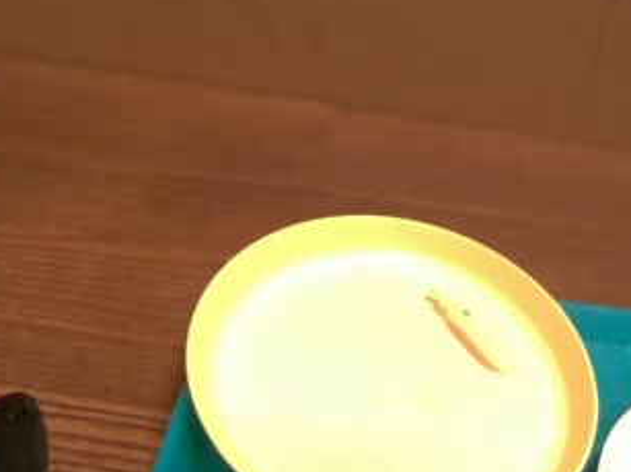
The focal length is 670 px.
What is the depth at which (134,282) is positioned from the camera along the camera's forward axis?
0.375 metres

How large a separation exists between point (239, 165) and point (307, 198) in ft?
0.208

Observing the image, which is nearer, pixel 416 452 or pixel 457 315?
pixel 416 452

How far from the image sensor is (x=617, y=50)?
0.551 m

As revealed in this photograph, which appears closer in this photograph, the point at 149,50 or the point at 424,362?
the point at 424,362

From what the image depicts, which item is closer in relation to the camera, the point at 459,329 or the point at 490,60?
the point at 459,329

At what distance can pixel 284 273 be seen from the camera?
1.135ft

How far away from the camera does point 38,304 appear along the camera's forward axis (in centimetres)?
35.4

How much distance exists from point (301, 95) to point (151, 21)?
0.477 ft

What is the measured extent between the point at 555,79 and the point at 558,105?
2.6 centimetres

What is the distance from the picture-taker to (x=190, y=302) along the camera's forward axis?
0.364 metres

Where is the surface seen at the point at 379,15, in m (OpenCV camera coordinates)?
(0.055, -0.190, 0.560)

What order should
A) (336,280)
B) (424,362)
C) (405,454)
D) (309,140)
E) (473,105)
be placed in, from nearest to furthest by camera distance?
(405,454), (424,362), (336,280), (309,140), (473,105)

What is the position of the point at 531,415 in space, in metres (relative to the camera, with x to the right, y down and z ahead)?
(0.098, 0.081, 0.299)

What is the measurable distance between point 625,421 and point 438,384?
83 millimetres

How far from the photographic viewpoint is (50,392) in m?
0.309

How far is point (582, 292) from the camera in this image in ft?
1.309

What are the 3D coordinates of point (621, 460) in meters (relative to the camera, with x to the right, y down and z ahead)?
(0.127, 0.093, 0.271)

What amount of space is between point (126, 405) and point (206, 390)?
0.148 ft

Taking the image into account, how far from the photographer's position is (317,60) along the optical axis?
587 mm

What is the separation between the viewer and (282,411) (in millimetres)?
294

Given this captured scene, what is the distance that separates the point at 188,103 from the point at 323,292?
0.288 m

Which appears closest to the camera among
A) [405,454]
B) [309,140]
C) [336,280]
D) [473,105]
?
[405,454]
